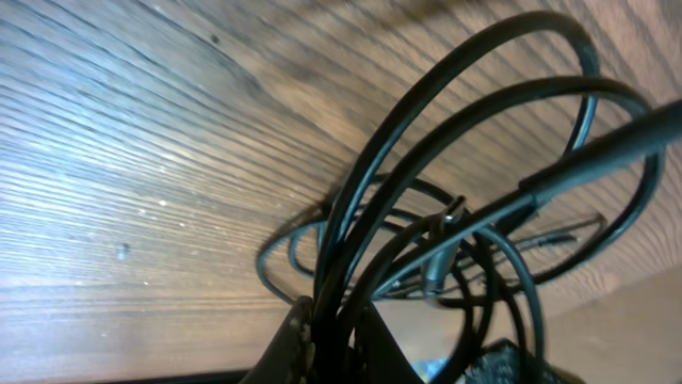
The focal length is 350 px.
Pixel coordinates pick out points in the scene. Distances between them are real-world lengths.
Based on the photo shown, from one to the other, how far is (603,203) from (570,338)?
61.4 cm

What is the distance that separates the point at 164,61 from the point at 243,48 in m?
0.024

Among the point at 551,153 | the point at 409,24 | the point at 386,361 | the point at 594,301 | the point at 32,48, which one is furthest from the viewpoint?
the point at 594,301

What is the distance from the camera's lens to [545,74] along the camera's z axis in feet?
0.506

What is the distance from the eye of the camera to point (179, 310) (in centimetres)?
24.8

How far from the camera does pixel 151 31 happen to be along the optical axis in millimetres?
98

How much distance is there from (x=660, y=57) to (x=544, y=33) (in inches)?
3.15

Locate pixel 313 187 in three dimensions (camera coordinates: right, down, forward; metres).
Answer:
(-0.014, -0.003, 0.175)

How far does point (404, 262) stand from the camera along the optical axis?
88mm

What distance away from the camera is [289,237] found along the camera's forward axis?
204 millimetres

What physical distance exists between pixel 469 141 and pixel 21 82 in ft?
0.583

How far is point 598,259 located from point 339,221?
1.696 feet

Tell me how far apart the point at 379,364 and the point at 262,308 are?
0.247 meters

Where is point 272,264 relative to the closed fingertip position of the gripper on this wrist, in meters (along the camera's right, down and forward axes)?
(-0.045, 0.013, 0.133)

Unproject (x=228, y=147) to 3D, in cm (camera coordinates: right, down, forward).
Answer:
(-4.6, -1.8, 14.0)

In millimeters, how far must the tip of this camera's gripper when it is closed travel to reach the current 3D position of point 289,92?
79

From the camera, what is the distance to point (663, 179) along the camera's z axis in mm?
294

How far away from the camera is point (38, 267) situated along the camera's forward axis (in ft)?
0.549

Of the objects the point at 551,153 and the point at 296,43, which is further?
the point at 551,153

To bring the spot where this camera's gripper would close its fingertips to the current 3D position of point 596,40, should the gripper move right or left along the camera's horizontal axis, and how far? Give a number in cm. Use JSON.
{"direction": "right", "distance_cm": 10.9}

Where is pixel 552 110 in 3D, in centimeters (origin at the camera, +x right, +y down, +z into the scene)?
(10.8, -4.2, 17.6)

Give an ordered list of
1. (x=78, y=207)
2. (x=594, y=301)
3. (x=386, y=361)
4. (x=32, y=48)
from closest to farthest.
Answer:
(x=386, y=361) < (x=32, y=48) < (x=78, y=207) < (x=594, y=301)

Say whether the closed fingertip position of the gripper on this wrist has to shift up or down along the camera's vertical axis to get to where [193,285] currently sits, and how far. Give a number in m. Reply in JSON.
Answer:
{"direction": "down", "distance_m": 0.026}

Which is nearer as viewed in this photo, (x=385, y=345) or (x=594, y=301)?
(x=385, y=345)

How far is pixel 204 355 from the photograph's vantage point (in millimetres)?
342

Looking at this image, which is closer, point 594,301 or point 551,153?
point 551,153

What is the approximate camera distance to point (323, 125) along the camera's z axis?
14.4cm
